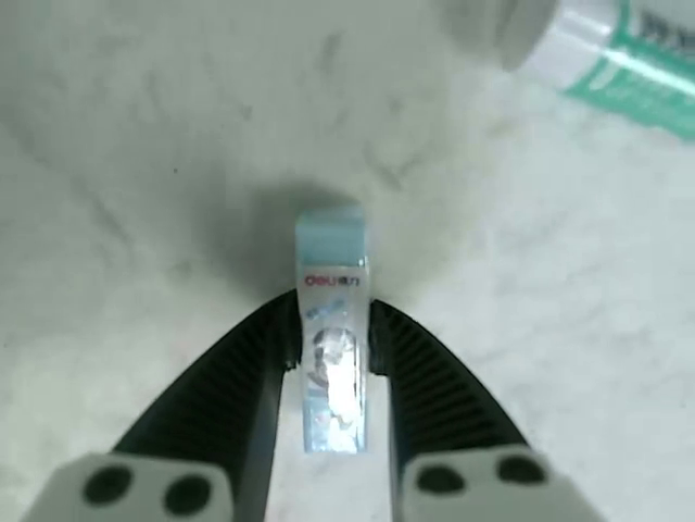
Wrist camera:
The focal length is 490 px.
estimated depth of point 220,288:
118 millimetres
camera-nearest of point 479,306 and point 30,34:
point 30,34
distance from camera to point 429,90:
111 millimetres
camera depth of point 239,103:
106 millimetres
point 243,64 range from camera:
104 millimetres
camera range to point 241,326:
115 millimetres
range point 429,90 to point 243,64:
41 millimetres
